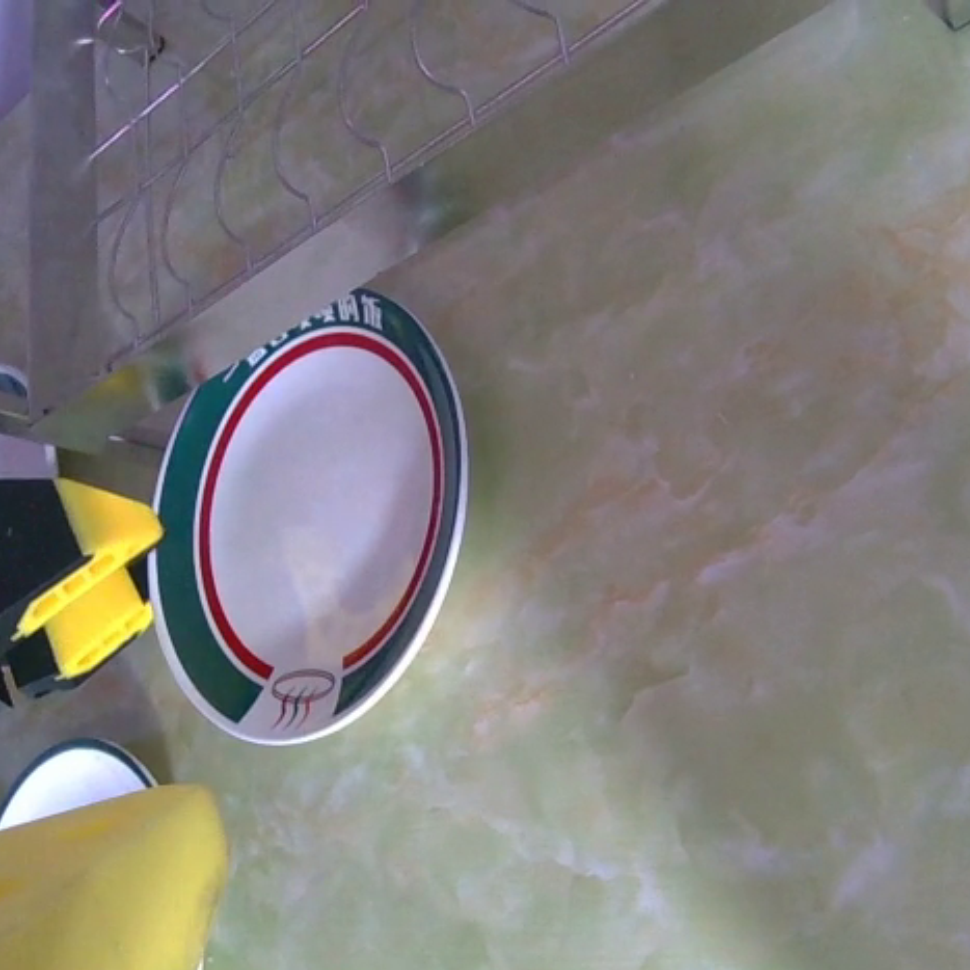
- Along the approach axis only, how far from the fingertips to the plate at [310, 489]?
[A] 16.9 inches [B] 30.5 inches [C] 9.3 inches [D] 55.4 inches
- C
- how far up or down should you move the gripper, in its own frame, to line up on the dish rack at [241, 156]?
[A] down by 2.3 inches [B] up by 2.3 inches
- B
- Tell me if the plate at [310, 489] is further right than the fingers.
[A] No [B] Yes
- A
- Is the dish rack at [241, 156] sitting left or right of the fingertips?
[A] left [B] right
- A
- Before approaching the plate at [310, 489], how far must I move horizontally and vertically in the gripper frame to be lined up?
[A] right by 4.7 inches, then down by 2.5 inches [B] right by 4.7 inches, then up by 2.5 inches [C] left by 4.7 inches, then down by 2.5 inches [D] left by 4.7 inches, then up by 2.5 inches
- C
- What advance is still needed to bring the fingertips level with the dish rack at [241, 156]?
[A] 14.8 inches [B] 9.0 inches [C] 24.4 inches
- A
